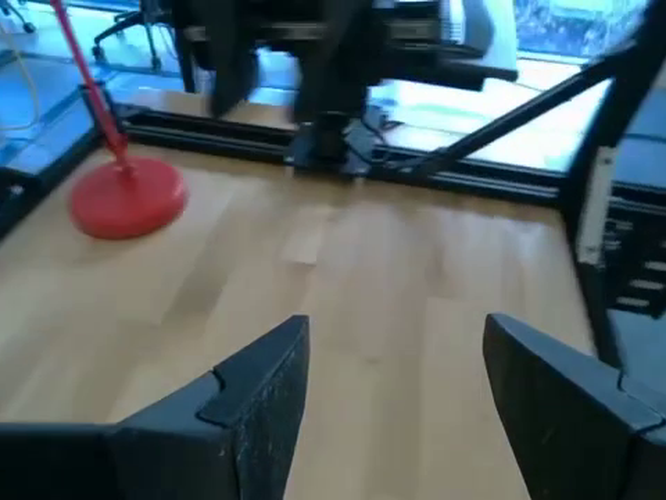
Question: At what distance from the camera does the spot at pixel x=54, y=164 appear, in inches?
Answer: 25.1 inches

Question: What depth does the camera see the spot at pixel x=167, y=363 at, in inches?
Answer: 17.9 inches

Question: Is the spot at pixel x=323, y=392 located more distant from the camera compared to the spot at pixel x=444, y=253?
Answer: nope

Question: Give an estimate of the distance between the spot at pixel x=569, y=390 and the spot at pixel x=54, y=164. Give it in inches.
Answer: 28.6 inches

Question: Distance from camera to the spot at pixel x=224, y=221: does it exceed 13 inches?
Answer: yep

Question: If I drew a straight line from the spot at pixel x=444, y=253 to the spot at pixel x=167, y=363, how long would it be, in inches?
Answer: 14.0 inches

